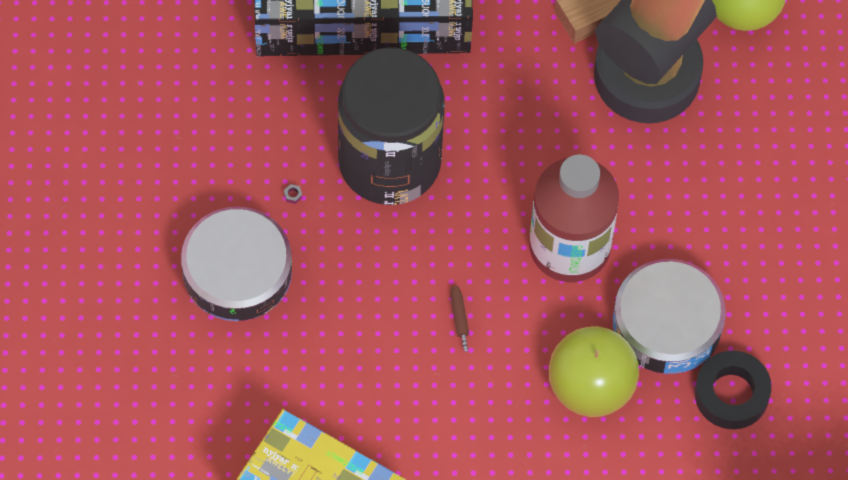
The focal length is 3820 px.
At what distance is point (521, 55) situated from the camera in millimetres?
3047

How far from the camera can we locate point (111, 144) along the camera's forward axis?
3.010 metres

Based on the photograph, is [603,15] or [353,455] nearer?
[353,455]

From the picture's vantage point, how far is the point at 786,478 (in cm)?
291.0

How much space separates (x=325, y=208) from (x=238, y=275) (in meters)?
0.104

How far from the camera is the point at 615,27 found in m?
2.921

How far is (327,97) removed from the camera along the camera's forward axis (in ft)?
9.939

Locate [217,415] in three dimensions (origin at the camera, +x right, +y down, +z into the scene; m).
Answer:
(-0.158, 0.134, 2.921)

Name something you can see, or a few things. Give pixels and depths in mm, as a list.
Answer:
- bottle [573,219]: 2877 mm
- jar [390,126]: 2879 mm

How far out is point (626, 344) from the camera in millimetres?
2896

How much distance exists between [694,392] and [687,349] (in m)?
0.042

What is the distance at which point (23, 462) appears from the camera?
2.903 m

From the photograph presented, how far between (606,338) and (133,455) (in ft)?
1.217

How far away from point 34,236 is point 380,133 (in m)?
0.299

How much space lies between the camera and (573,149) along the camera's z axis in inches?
118.73

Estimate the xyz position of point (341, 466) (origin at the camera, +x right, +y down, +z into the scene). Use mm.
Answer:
(-61, 168, 2829)
